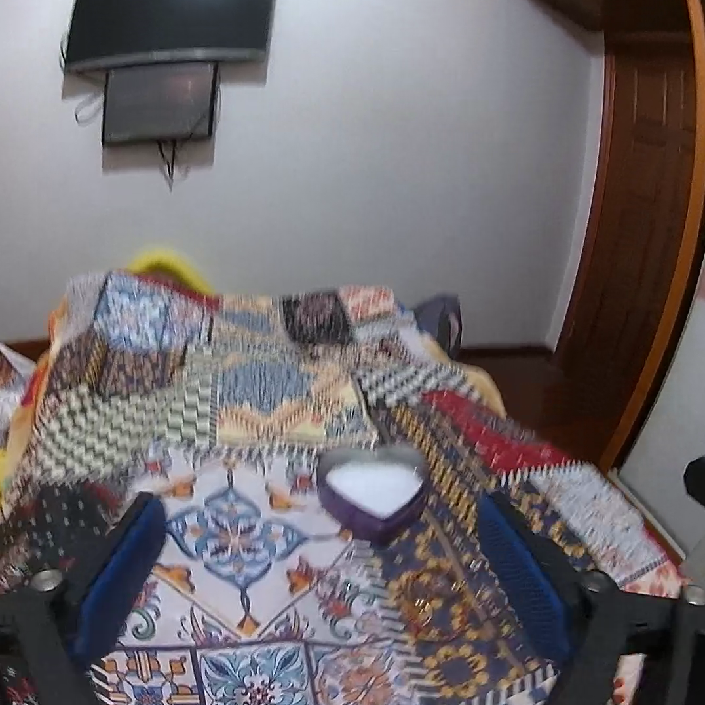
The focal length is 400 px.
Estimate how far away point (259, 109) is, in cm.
119.6
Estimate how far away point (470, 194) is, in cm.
156.8
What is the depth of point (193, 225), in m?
1.359
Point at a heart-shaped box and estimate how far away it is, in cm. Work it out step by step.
Position in the image: (373, 497)
Opposite edges: (319, 500), (428, 491)
Span in pixels = √((428 - 319)² + (500 - 491)²) = 109 px
Physical span ≈ 9.2 cm
Depth = focal length · physical span / span in pixels = 400 · 9.2 / 109 = 33.8 cm
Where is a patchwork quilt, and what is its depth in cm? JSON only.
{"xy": [286, 666], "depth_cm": 18.9}
